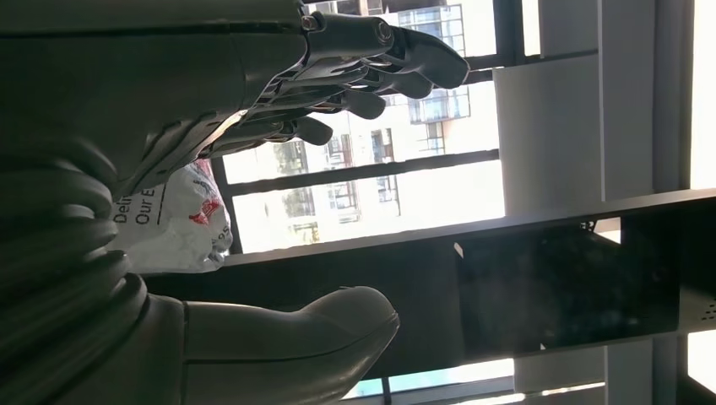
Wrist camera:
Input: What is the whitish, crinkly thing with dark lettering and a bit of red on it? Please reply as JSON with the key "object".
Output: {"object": "plastic bag"}
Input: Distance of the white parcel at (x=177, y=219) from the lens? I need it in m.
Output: 0.20 meters.
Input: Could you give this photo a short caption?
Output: A dark robotic hand reaches out in front of bright windows, with a printed plastic bag behind it.
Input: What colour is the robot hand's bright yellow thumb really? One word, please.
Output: Grey
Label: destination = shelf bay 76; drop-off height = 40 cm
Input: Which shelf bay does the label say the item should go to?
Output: Shelf bay 76
